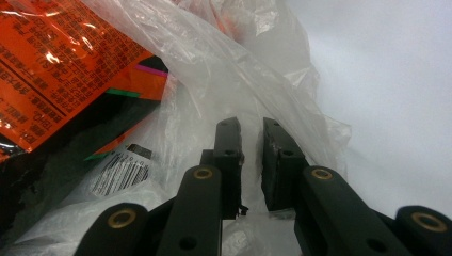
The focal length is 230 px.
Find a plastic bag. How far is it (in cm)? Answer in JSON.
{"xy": [242, 69], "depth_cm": 12.2}
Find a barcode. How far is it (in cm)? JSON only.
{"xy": [125, 172], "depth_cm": 10.4}
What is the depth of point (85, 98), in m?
0.098
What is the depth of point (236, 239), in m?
0.091
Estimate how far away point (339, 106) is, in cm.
13.9
